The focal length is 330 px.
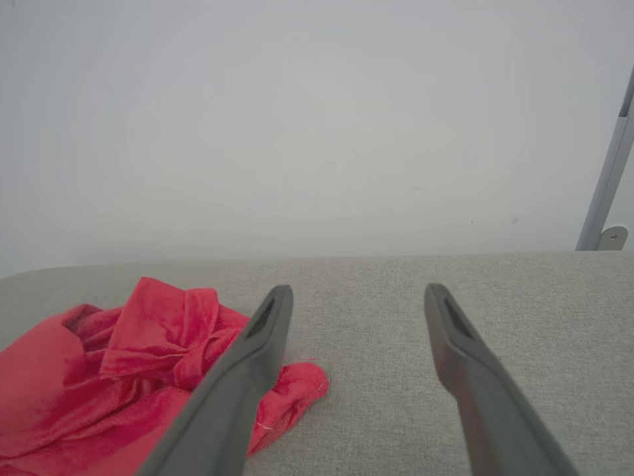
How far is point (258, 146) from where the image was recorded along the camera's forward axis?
47.6 cm

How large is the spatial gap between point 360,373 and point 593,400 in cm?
16.7

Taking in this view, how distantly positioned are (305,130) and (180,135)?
183 millimetres

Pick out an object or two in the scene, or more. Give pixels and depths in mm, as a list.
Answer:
- metal rail (626, 125): 405 mm
- garment (127, 371): 237 mm

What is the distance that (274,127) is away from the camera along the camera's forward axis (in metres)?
0.459

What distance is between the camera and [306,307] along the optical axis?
0.335 meters

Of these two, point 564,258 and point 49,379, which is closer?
point 49,379

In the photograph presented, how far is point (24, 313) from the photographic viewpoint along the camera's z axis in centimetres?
44.6

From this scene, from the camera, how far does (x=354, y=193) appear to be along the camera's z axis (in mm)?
490

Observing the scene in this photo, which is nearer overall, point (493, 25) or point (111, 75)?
point (493, 25)

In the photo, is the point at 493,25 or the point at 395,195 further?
the point at 395,195

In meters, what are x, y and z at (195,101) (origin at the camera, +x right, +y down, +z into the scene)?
(-0.165, -0.185, 0.458)

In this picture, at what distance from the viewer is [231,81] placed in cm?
43.6

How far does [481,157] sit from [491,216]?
9.8 centimetres

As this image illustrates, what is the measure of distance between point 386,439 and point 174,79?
477 mm

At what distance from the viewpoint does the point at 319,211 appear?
51.6 centimetres

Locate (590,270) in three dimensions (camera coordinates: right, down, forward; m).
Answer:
(0.279, 0.034, 0.304)

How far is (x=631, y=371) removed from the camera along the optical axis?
0.698ft
